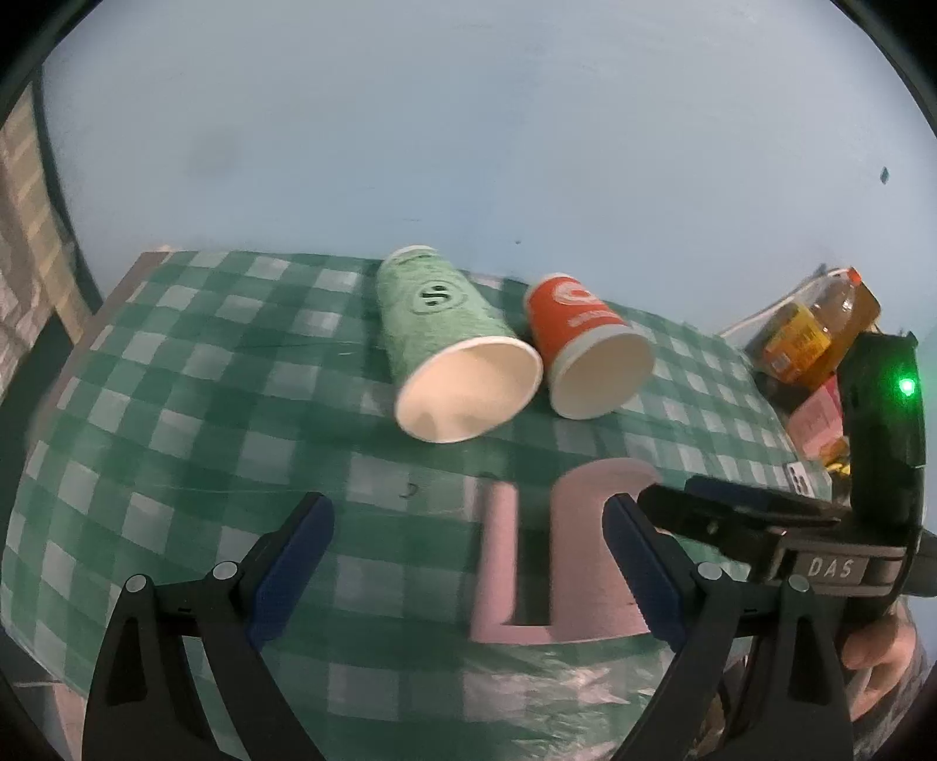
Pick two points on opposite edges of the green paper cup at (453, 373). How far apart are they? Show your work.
Actual span ~ 12.5 cm
Edge pixels: (377, 294), (501, 422)
Span in the image = sqrt((501 - 377)**2 + (422 - 294)**2) = 178 px
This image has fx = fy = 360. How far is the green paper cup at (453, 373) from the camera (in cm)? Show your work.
Distance from the camera = focal length * actual span / span in the image = 360 * 12.5 / 178 = 25.3 cm
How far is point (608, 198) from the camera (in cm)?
29.9
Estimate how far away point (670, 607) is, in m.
0.061
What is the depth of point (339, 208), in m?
0.287
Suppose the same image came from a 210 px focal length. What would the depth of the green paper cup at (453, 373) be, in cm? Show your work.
Distance from the camera = focal length * actual span / span in the image = 210 * 12.5 / 178 = 14.7 cm
